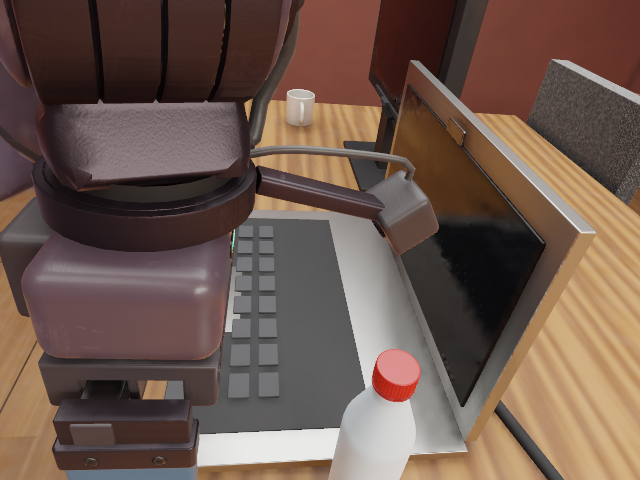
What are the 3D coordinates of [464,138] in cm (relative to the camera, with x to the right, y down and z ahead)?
(17.0, -11.9, 51.6)

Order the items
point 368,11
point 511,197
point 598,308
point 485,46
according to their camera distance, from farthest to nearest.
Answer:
1. point 485,46
2. point 368,11
3. point 598,308
4. point 511,197

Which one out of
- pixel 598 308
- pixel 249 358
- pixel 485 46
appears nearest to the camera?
pixel 249 358

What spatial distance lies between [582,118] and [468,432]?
1.112m

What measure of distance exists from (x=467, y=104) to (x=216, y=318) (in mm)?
3380

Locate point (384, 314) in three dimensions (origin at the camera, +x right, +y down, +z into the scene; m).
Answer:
(0.098, 0.113, 0.667)

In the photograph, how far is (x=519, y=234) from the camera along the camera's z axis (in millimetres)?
403

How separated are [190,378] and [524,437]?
521 mm

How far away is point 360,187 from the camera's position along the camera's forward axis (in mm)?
987

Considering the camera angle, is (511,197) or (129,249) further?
(511,197)

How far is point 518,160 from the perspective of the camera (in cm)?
43.1

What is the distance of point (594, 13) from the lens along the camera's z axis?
2.886 metres

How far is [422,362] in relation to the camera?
601 mm

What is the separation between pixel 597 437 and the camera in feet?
1.811

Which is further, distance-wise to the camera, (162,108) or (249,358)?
(249,358)

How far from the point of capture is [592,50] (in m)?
3.032

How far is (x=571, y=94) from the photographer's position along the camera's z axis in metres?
1.306

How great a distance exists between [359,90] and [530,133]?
179.9cm

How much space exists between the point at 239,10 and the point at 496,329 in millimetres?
414

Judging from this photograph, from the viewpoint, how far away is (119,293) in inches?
4.67

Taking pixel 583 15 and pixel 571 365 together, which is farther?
pixel 583 15

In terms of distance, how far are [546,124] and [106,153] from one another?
1556mm

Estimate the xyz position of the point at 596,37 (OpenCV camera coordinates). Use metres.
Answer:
(1.873, -1.372, 2.981)
